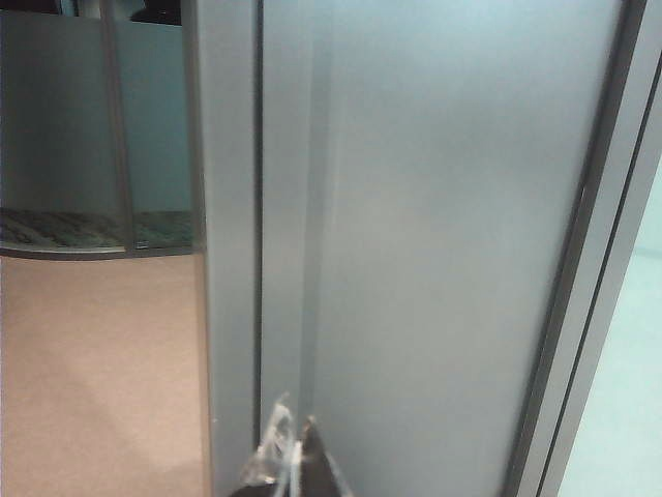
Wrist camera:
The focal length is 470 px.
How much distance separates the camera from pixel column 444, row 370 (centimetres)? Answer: approx. 33.8 centimetres
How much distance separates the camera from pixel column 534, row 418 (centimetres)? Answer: approx. 38.4 centimetres
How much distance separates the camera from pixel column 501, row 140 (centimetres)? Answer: approx. 28.8 centimetres
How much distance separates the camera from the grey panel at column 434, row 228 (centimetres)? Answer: approx. 29.2 centimetres
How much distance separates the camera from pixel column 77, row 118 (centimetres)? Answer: approx. 217.0 centimetres
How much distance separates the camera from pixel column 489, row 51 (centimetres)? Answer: approx. 26.5 centimetres
